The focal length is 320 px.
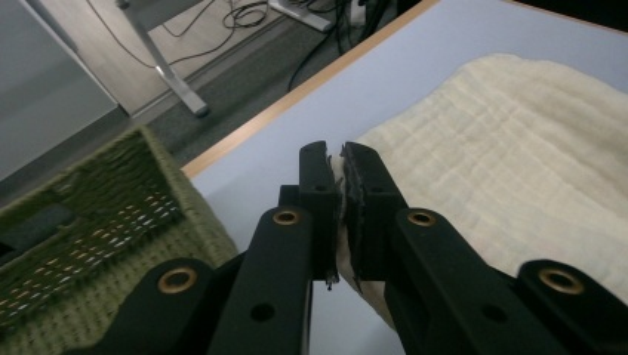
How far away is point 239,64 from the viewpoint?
63.74 inches

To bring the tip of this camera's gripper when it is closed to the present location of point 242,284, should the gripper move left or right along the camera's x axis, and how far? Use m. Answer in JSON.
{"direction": "left", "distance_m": 0.022}

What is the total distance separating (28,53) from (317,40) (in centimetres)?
117.4

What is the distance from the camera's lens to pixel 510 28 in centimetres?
42.4

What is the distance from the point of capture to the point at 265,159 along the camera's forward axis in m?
0.372

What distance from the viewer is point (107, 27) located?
6.694ft

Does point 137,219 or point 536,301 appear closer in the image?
point 536,301

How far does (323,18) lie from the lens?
169.2cm

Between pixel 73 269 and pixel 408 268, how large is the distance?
0.359 metres

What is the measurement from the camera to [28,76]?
1176mm

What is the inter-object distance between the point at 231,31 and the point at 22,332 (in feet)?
5.918

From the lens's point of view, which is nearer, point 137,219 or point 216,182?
point 137,219

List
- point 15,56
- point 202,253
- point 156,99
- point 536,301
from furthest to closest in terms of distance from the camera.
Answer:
1. point 156,99
2. point 15,56
3. point 202,253
4. point 536,301

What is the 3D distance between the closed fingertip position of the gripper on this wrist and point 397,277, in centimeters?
4.2

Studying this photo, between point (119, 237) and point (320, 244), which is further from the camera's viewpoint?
point (119, 237)

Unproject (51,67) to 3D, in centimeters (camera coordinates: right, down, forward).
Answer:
(-99.4, -41.8, 120.5)

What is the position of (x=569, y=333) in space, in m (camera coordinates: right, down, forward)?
(0.040, 0.025, 0.050)

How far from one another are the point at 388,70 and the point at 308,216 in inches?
15.25

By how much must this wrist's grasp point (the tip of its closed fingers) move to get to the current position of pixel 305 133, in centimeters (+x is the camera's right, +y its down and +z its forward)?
(-2.0, -5.4, 27.2)

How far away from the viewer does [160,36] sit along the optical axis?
6.255 feet

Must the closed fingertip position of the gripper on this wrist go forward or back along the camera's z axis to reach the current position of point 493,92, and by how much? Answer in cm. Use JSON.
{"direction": "forward", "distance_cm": 4.0}

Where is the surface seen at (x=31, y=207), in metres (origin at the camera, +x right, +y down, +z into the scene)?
(-0.221, 0.024, 0.249)

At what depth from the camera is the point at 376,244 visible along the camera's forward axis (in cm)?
8.4

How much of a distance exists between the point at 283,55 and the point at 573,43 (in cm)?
137.1

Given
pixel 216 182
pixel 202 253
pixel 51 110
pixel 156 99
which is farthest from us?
pixel 156 99

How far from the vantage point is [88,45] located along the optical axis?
2000mm

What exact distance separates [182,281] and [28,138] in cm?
167.1
